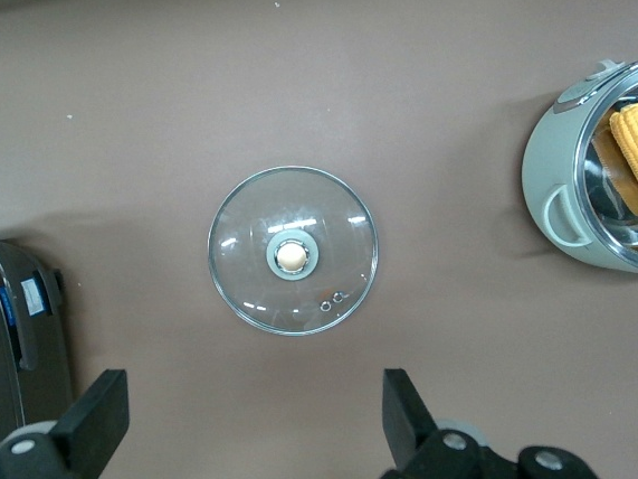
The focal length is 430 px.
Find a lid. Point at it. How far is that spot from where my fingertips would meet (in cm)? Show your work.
Where the fingertips would meet: pixel (256, 379), depth: about 16.4 cm
Lid: pixel (292, 252), depth: about 55.5 cm
Ahead = object depth - fingertip depth = 55.5 - 16.4 = 39.1 cm
Right of the fingertips: about 2.1 cm
Down from the fingertips: about -1.5 cm
Total distance = sqrt(ahead^2 + right^2 + down^2) = sqrt(39.1^2 + 2.1^2 + (-1.5)^2) = 39.2 cm
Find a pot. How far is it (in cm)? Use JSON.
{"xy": [555, 182], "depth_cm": 50.0}
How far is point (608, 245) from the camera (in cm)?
47.1
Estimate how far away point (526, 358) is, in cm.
60.4
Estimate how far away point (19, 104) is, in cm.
63.3
